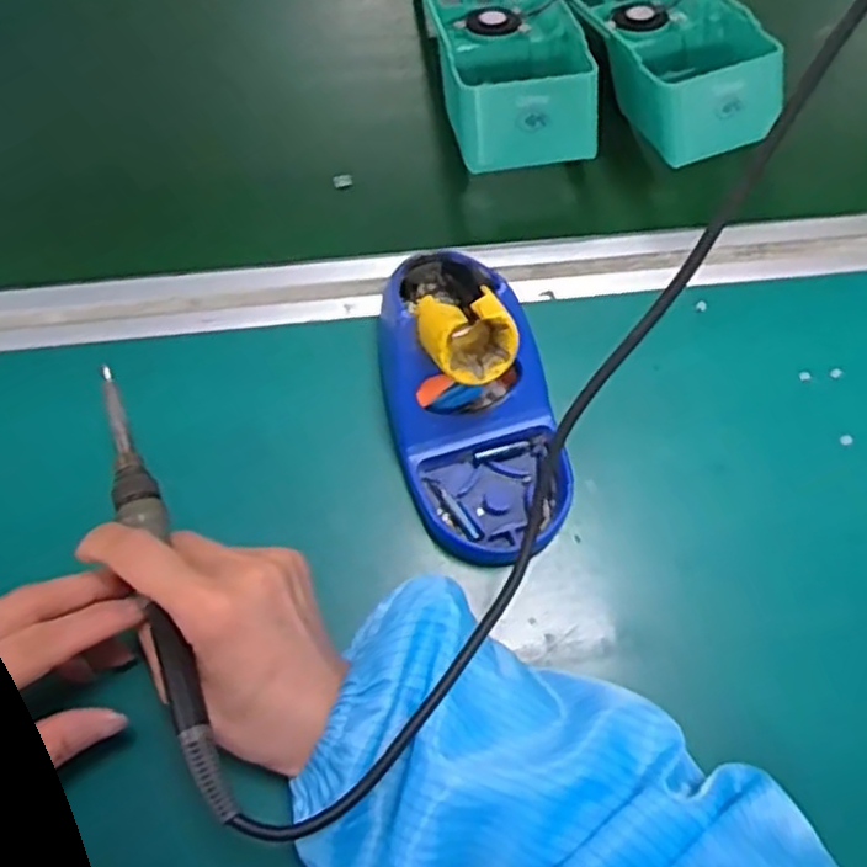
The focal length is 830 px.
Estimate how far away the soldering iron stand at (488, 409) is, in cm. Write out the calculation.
Edge pixels: (422, 252), (510, 564)
Real size parallel to the image plane ~ 15.3 cm
Apparent size = sqrt((510 - 422)**2 + (564 - 252)**2) = 324 px
Depth = focal length * real size / apparent size = 830 * 15.3 / 324 = 39.2 cm
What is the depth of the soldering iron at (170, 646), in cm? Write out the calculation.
Edge pixels: (103, 366), (229, 819)
Real size parallel to the image plane ~ 19.1 cm
Apparent size = sqrt((229 - 103)**2 + (819 - 366)**2) = 470 px
Depth = focal length * real size / apparent size = 830 * 19.1 / 470 = 33.7 cm
